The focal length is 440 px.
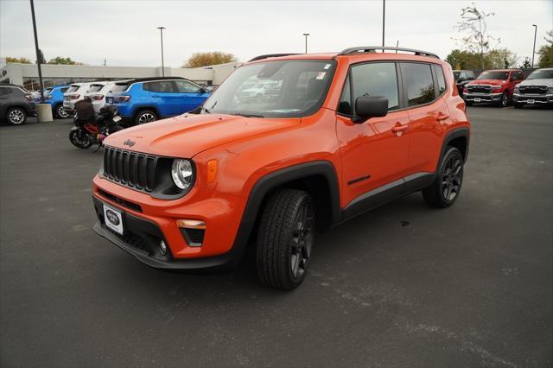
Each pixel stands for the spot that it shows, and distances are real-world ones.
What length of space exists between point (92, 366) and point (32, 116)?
19.0 meters

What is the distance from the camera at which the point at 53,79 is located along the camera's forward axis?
49.8 meters

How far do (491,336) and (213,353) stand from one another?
5.73ft

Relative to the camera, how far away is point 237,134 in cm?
309

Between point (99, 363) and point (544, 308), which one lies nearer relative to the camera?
point (99, 363)

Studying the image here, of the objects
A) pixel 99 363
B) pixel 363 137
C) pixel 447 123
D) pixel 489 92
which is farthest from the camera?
pixel 489 92

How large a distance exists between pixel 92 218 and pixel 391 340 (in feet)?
13.0

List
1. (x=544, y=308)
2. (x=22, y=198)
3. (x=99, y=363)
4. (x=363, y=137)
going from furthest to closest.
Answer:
(x=22, y=198)
(x=363, y=137)
(x=544, y=308)
(x=99, y=363)

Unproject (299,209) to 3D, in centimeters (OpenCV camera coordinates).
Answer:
(17, 19, 325)

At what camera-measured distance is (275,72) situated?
4188mm

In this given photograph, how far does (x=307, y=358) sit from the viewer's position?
2629 mm

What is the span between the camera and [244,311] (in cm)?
317

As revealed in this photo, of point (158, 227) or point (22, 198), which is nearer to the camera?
point (158, 227)

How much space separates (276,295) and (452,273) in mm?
1528

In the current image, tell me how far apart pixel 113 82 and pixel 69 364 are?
1398 cm

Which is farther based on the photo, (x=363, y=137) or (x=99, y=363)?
(x=363, y=137)

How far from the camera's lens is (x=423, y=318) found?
9.98ft

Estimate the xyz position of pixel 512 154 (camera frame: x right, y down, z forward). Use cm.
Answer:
(493, -62, 927)

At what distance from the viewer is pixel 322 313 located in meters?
3.13

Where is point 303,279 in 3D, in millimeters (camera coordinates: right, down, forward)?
(218, 764, 3557)

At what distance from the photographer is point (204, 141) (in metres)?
2.99

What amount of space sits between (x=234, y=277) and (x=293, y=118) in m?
1.39

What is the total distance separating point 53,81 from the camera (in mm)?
46375
